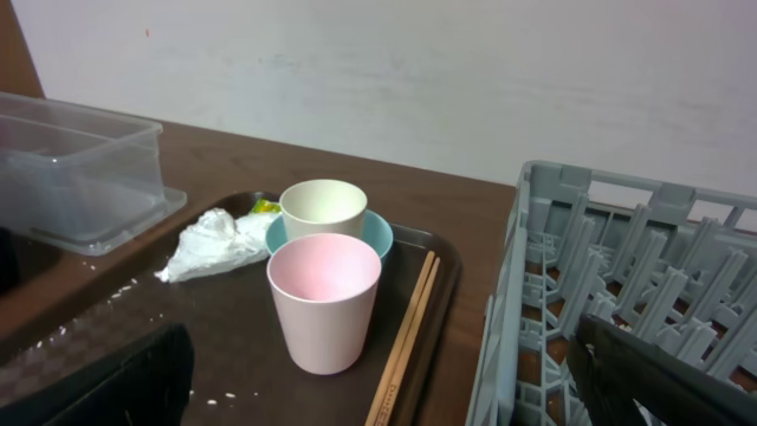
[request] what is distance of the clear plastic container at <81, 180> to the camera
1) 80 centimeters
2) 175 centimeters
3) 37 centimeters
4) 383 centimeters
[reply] 3)
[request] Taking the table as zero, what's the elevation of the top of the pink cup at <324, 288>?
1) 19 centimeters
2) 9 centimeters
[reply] 2)
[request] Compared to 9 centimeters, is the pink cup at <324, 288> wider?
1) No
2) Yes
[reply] 1)
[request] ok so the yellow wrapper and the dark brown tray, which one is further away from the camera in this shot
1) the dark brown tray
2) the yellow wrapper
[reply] 2)
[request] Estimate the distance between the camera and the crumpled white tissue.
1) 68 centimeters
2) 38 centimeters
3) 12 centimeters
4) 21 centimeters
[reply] 2)
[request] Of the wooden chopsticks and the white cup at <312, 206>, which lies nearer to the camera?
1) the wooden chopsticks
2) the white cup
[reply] 1)
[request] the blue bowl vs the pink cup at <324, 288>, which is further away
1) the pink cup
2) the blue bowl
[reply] 2)
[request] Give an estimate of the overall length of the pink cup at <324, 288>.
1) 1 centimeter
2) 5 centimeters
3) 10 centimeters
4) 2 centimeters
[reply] 3)
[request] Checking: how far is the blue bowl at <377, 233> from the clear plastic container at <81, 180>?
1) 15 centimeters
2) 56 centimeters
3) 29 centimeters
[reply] 3)
